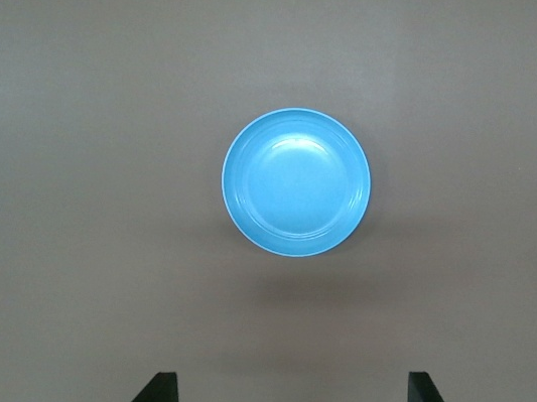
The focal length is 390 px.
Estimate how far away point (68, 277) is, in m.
0.581
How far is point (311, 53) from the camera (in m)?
0.507
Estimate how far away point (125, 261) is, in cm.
57.4
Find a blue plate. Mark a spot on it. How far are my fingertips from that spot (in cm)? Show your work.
Where the fingertips would meet: pixel (294, 379), depth ≈ 16.4 cm
Blue plate: pixel (296, 182), depth ≈ 53.9 cm
Forward = object depth - fingertip depth = 53.9 - 16.4 = 37.5 cm
Right of the fingertips ≈ -2.0 cm
Down from the fingertips ≈ -13.0 cm
Distance = sqrt(forward^2 + right^2 + down^2) = sqrt(37.5^2 + (-2.0)^2 + (-13.0)^2) = 39.7 cm
